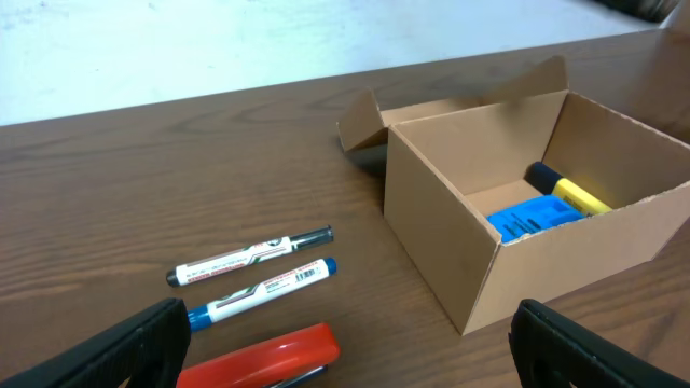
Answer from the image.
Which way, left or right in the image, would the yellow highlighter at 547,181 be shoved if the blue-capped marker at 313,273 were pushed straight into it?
Right.
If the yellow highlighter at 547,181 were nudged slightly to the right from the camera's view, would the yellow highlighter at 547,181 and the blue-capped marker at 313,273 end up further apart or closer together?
Further apart.
